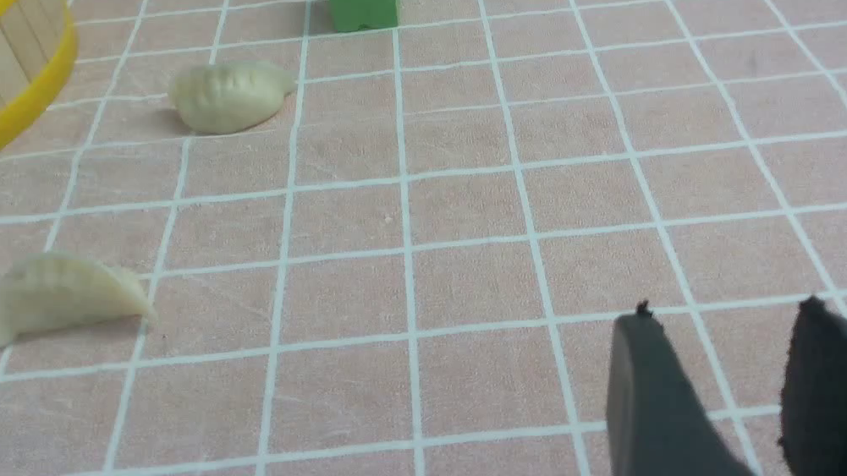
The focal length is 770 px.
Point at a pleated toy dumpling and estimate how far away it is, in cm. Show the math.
Location: (226, 96)
Edges: (173, 105), (295, 88)
Span in pixels = sqrt((295 - 173)^2 + (105 - 88)^2) = 123 px
Physical span: about 5.7 cm
Distance from the camera = focal length * physical span / span in pixels = 770 * 5.7 / 123 = 35.7 cm
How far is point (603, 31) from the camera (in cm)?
39.0
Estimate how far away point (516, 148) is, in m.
0.333
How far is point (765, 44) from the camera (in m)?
0.370
